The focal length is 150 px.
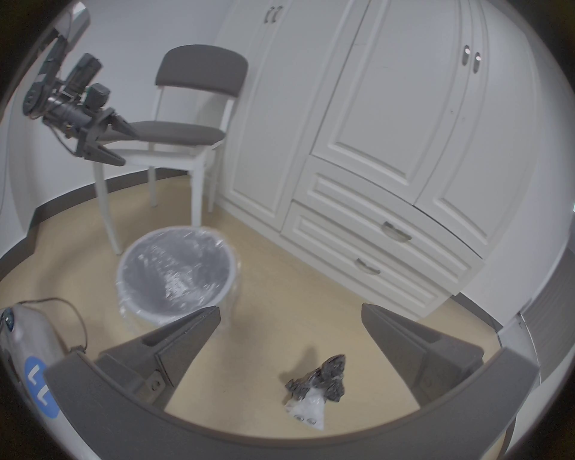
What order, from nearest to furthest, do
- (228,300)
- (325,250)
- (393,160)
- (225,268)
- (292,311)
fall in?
(228,300), (225,268), (393,160), (292,311), (325,250)

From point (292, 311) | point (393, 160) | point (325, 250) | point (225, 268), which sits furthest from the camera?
point (325, 250)

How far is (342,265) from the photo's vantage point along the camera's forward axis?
0.626 metres

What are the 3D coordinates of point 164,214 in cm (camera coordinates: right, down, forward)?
(-63.1, -8.2, 66.5)

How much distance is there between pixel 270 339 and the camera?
40.0 cm

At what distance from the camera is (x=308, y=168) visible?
0.537 m

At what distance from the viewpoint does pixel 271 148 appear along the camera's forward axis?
585mm

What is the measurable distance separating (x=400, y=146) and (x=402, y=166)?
6.2 cm

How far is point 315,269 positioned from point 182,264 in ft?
1.815

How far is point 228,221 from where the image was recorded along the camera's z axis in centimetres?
80.0

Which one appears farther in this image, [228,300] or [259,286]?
[259,286]

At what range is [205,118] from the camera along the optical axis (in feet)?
2.239

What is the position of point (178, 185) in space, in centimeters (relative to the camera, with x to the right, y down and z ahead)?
(-77.5, -31.8, 93.0)

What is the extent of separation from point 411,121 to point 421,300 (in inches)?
26.59

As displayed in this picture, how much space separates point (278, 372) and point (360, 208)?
557mm

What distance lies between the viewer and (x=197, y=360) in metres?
0.287

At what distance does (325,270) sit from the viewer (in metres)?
0.689

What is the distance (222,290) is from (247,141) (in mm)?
631

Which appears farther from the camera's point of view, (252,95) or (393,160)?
(252,95)

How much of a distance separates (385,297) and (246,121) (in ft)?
3.237

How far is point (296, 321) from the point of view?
0.474 m

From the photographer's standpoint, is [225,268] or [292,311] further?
[292,311]

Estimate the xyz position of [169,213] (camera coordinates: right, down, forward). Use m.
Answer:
(-0.614, -0.088, 0.683)
